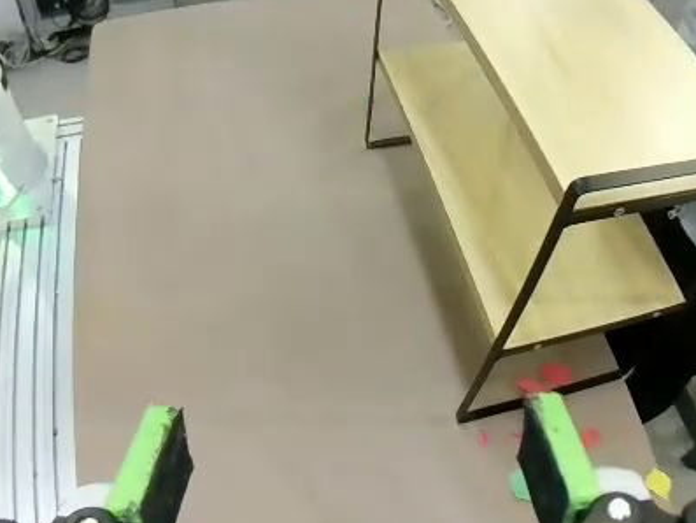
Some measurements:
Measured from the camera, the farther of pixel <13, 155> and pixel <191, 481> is pixel <13, 155>.
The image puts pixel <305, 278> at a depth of 73 cm.
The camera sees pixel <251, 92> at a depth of 90 cm.
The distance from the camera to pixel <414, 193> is 81 cm.
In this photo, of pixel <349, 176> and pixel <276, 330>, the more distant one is pixel <349, 176>.
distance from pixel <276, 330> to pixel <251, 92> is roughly 40 cm
